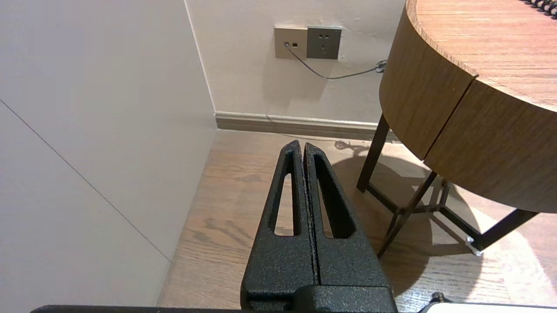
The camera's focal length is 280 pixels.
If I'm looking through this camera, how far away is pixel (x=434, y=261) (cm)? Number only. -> 86.0
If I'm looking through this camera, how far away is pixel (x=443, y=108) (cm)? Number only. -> 36.2
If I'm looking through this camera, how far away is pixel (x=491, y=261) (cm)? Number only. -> 84.6
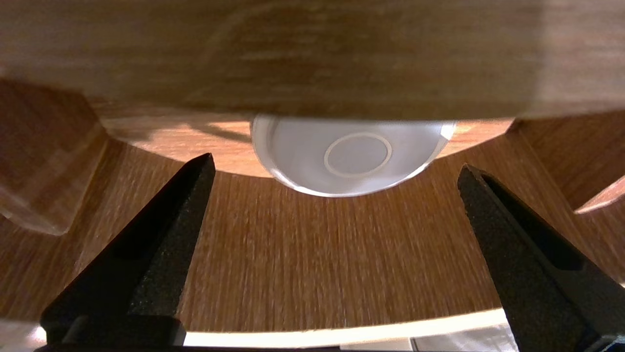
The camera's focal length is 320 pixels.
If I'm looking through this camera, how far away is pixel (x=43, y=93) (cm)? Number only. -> 13.2
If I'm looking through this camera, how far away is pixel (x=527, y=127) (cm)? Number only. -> 19.0
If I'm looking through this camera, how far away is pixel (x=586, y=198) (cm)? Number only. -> 15.4
